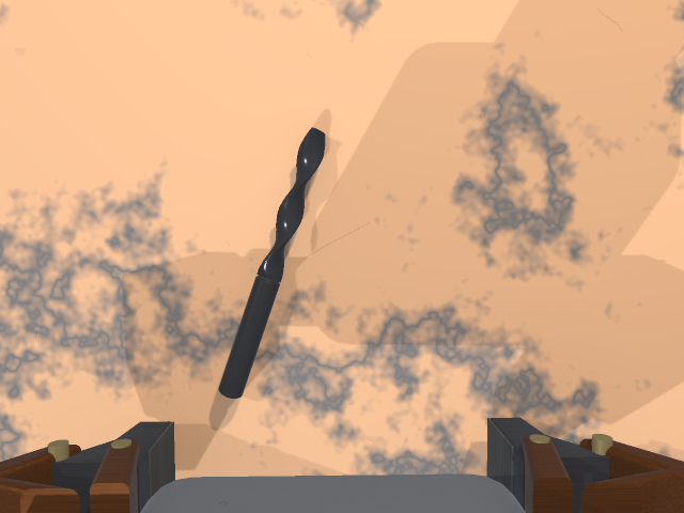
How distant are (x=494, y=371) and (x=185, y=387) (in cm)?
9.1

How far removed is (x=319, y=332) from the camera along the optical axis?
6.18 inches

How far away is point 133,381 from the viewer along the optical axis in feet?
0.52

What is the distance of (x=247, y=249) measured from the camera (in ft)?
0.51

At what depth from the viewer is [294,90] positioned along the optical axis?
15.2 cm

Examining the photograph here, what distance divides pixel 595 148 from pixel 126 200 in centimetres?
13.4

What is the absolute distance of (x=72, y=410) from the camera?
0.520ft

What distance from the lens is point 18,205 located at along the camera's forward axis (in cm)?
15.4

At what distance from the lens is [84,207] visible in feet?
0.50

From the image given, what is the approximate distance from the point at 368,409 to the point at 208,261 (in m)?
0.06

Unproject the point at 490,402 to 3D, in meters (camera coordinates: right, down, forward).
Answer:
(0.043, 0.043, 0.159)

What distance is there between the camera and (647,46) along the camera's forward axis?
15.1 centimetres

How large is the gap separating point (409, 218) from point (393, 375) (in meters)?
0.05

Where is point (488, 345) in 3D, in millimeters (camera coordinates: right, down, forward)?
(43, 26, 158)

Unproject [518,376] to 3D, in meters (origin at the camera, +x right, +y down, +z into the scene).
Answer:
(0.052, 0.035, 0.158)

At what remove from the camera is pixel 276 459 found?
0.525 ft
